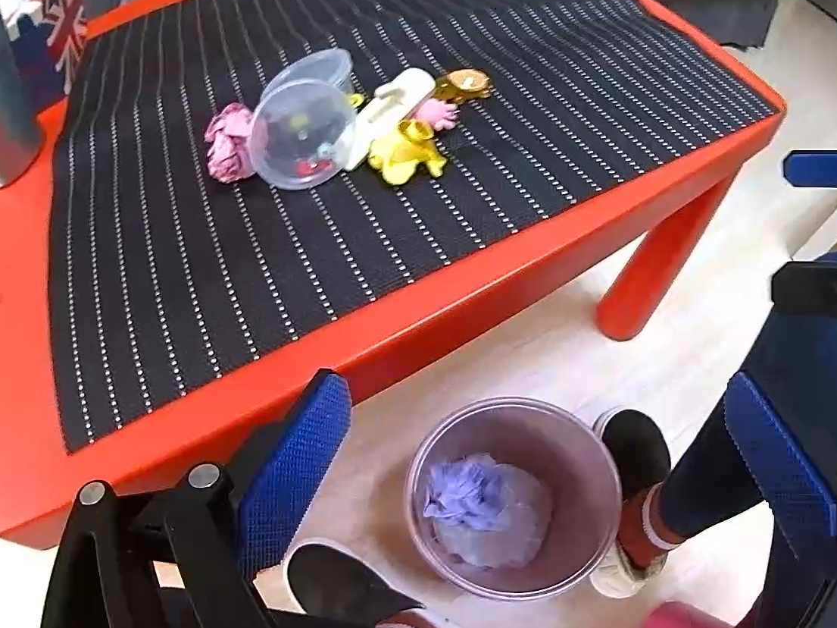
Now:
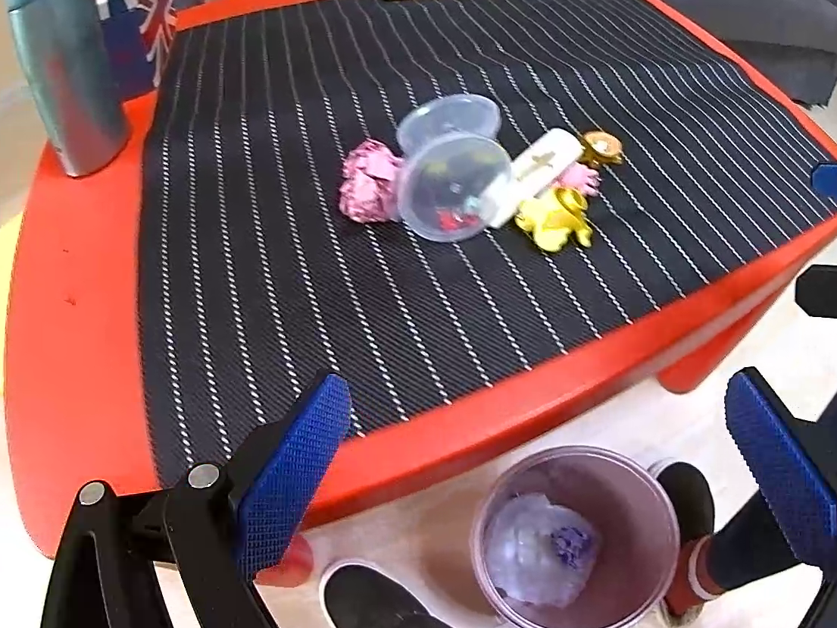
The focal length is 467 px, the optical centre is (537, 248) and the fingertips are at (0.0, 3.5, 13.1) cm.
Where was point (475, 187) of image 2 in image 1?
[330, 134]
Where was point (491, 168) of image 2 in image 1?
[345, 115]
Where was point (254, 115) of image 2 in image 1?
[145, 103]
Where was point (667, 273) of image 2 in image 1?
[529, 196]
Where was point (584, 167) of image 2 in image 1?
[441, 103]
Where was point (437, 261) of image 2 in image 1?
[294, 208]
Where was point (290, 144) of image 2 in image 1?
[174, 124]
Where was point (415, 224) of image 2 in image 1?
[272, 175]
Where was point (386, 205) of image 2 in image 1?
[243, 161]
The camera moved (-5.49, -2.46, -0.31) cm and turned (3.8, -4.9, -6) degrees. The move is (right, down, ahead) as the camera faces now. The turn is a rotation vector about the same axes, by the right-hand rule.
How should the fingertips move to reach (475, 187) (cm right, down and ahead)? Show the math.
In image 1: (330, 134)
Lens distortion: too large to triangulate
Depth by eye ≈ 23.3 cm
Right of the camera = (x − centre x) × depth ÷ focal length = (475 − 537) × 23.3 ÷ 467 = -3.1 cm
Down from the camera = (y − centre y) × depth ÷ focal length = (187 − 248) × 23.3 ÷ 467 = -3.0 cm
Offset = (right, down, depth) − fingertips = (-3.1, -3.0, 23.3) − (0.0, 3.5, 13.1) = (-3.1, -6.5, 10.2) cm
Is that point where the fingertips would close? no
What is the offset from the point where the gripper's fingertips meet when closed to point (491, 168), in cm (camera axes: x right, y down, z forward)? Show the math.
In image 1: (345, 115)
Lens distortion: too large to triangulate
Depth by eye ≈ 23.0 cm
Right of the camera = (x − centre x) × depth ÷ focal length = (491 − 537) × 23.0 ÷ 467 = -2.3 cm
Down from the camera = (y − centre y) × depth ÷ focal length = (168 − 248) × 23.0 ÷ 467 = -3.9 cm
Offset = (right, down, depth) − fingertips = (-2.3, -3.9, 23.0) − (0.0, 3.5, 13.1) = (-2.3, -7.4, 9.9) cm
Is that point where the fingertips would close? no
